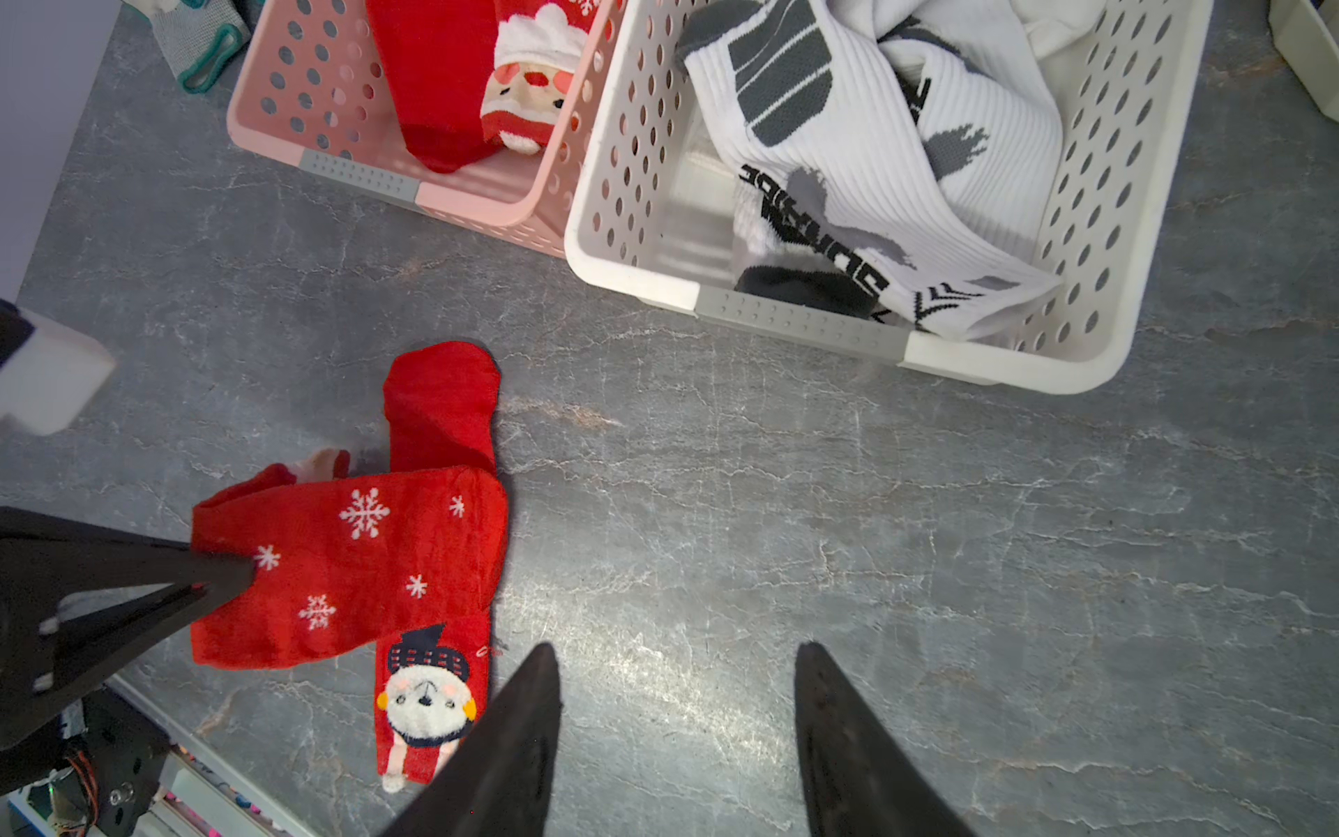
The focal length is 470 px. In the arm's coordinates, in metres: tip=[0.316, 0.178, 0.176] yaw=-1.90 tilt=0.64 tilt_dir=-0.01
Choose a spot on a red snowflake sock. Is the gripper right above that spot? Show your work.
Red snowflake sock: at (347, 566)
Going straight down, the gripper lands at: (744, 550)
Offset right in the picture ≈ -0.190 m
Offset up in the picture ≈ -0.006 m
Picture right, in the arm's axes = (cos(yaw), sin(yaw)) = (cos(-1.90), sin(-1.90)) = (-0.323, -0.946)
Picture up, in the arm's axes = (-sin(yaw), cos(yaw)) = (0.946, -0.323)
Move = offset right × picture right + offset up × picture up = -0.190 × (-0.323, -0.946) + (-0.006) × (0.946, -0.323) = (0.056, 0.182) m
New position = tip + move = (0.316, 0.178) + (0.056, 0.182) = (0.372, 0.360) m
Length of the move = √(0.056² + 0.182²) = 0.190 m
Lined up (within 0.02 m)? 0.190 ≥ 0.02, so no
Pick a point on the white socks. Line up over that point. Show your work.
White socks: at (869, 145)
Going straight down, the gripper lands at: (744, 550)
Offset right in the picture ≈ 0.061 m
Offset up in the picture ≈ 0.169 m
Picture right, in the arm's axes = (cos(yaw), sin(yaw)) = (cos(-1.90), sin(-1.90)) = (-0.323, -0.946)
Picture up, in the arm's axes = (-sin(yaw), cos(yaw)) = (0.946, -0.323)
Move = offset right × picture right + offset up × picture up = 0.061 × (-0.323, -0.946) + 0.169 × (0.946, -0.323) = (0.140, -0.112) m
New position = tip + move = (0.316, 0.178) + (0.140, -0.112) = (0.456, 0.066) m
Length of the move = √(0.140² + (-0.112)²) = 0.179 m
Lined up before the move (within 0.02 m)? 0.179 ≥ 0.02, so no
